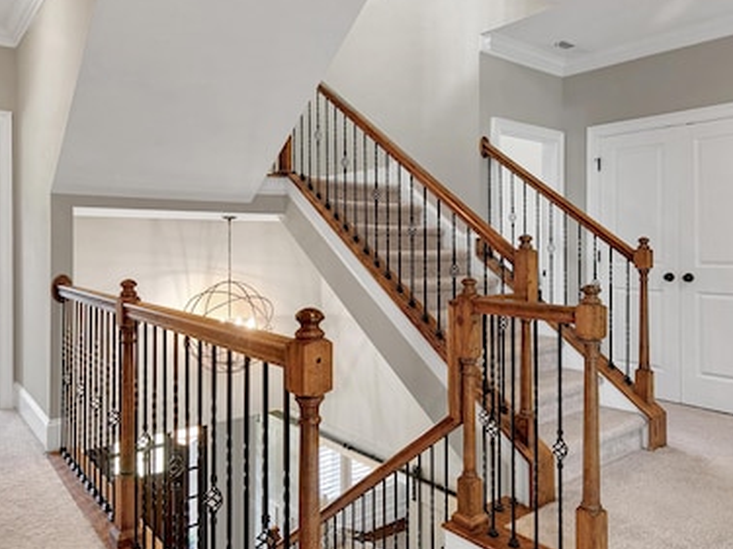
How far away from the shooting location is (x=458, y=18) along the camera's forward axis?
15.0 ft

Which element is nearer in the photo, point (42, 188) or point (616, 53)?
point (42, 188)

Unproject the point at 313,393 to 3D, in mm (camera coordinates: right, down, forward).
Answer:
(-118, 264, 1393)

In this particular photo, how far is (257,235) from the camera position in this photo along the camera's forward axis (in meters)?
5.69

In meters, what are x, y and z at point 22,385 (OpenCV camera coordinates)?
(-2.25, 0.72, 4.05)

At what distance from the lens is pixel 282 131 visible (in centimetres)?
362

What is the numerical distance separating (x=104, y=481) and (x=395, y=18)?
4.11 m

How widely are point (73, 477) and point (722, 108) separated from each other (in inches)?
176

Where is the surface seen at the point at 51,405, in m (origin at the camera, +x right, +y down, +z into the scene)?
(-1.75, 0.72, 3.45)

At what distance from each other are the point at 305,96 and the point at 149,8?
38.7 inches

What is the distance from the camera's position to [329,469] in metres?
5.93

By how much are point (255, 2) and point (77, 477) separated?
241 centimetres

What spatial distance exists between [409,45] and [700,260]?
2728mm

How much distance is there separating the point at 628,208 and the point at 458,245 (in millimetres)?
1304

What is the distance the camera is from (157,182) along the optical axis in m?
3.74

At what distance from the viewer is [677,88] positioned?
4.32m

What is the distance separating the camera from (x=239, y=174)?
3.89m

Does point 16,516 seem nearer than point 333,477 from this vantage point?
Yes

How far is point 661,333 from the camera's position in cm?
450

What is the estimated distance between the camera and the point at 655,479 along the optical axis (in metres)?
3.05

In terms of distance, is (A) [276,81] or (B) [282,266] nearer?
(A) [276,81]

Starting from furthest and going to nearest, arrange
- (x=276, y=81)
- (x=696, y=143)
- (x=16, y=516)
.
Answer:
(x=696, y=143), (x=276, y=81), (x=16, y=516)

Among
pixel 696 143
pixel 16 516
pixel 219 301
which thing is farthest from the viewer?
pixel 219 301
